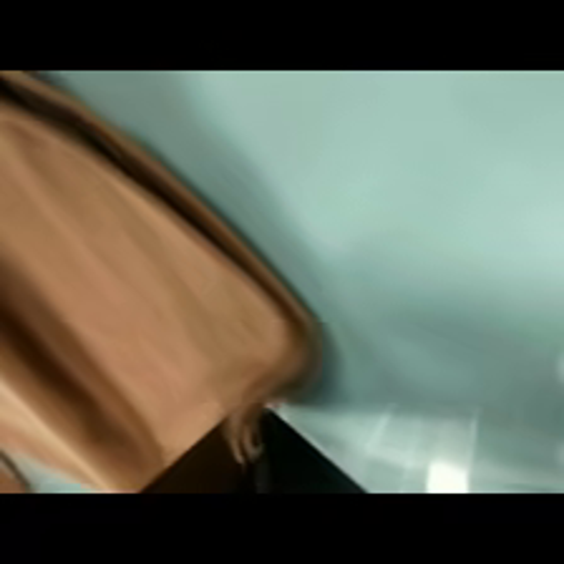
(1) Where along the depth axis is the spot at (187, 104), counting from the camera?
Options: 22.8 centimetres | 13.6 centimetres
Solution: 13.6 centimetres
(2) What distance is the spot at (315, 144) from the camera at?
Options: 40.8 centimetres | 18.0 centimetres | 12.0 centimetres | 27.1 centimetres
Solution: 12.0 centimetres
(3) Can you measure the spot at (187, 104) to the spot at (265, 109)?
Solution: 2.3 centimetres
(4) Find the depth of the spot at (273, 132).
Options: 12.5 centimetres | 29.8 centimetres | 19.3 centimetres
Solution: 12.5 centimetres
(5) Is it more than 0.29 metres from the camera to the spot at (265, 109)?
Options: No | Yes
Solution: No
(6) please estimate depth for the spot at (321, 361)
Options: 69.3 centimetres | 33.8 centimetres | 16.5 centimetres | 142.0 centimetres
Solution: 16.5 centimetres
